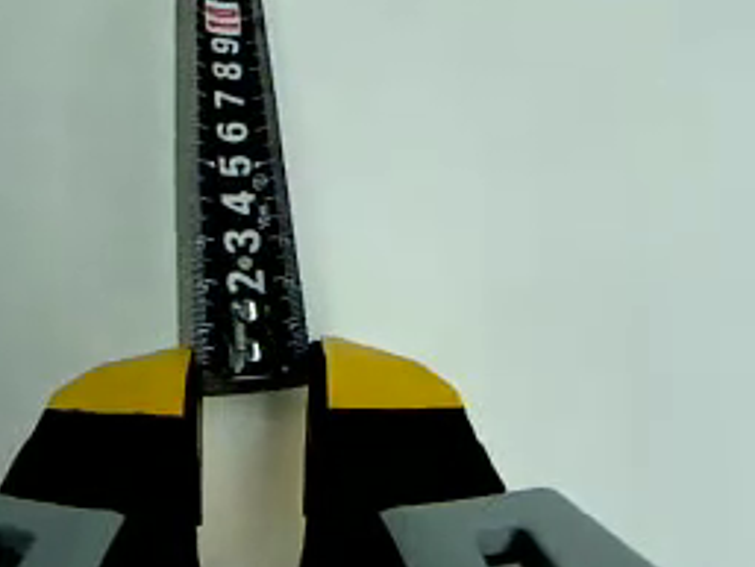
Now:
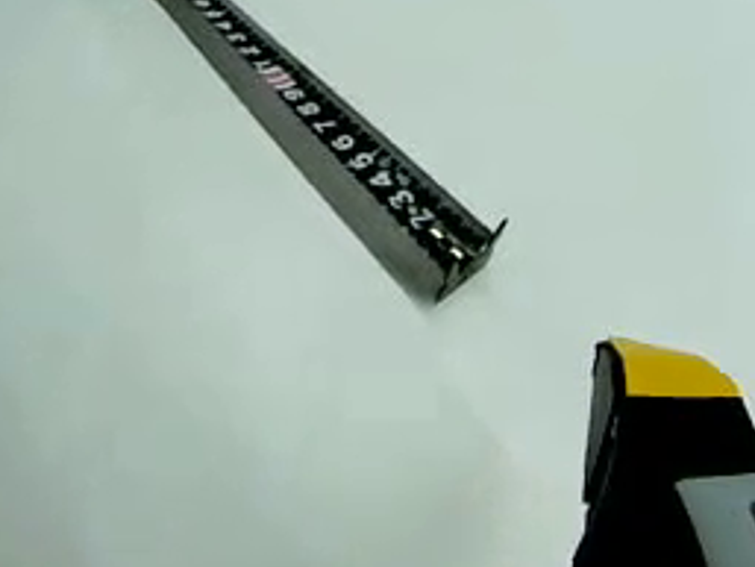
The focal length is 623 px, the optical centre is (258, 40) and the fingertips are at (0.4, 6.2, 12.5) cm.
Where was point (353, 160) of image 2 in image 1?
[226, 160]
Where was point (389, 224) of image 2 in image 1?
[204, 263]
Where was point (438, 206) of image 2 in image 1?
[277, 279]
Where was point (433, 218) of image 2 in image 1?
[260, 290]
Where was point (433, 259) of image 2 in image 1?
[212, 340]
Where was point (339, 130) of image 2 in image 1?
[240, 114]
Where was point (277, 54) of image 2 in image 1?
out of view
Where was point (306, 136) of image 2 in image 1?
[195, 103]
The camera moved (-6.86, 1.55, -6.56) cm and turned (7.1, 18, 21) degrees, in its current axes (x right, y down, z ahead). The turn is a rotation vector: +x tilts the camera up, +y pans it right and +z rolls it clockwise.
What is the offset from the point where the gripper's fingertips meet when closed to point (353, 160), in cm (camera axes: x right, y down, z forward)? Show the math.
Same point in image 1: (226, 160)
Lens distortion: small
Without the rotation = (226, 160) rotated by (-7.1, -18, -21) degrees = (86, 292)
Disparity in x = 86 − 353 = -267 px
Pixels from centre = 86 − 258 = -172 px
Depth = (focal length × move right − pixels from centre × move ahead) ÷ disparity = (623 × (-6.86) − (-172) × (-6.56)) ÷ (-267) = (-4273.78 − 1128.32) ÷ (-267) = -5402.1 ÷ (-267) = 20.2 cm
Right of the camera ≈ 3.2 cm
Down from the camera ≈ 4.0 cm
Offset = (right, down, depth) − fingertips = (3.2, 4.0, 20.2) − (0.4, 6.2, 12.5) = (2.8, -2.2, 7.7) cm
Would closing now pinch that exact spot? no
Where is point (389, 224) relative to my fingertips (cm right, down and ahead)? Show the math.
Same point in image 1: (204, 263)
Lens distortion: small
Without the rotation = (204, 263) rotated by (-7.1, -18, -21) degrees = (102, 413)
Disparity in x = 102 − 389 = -287 px
Pixels from centre = 102 − 258 = -156 px
Depth = (focal length × move right − pixels from centre × move ahead) ÷ disparity = (623 × (-6.86) − (-156) × (-6.56)) ÷ (-287) = (-4273.78 − 1023.36) ÷ (-287) = -5297.14 ÷ (-287) = 18.5 cm
Right of the camera ≈ 4.1 cm
Down from the camera ≈ 5.7 cm
Offset = (right, down, depth) − fingertips = (4.1, 5.7, 18.5) − (0.4, 6.2, 12.5) = (3.7, -0.5, 6.0) cm
Would closing now pinch that exact spot? no
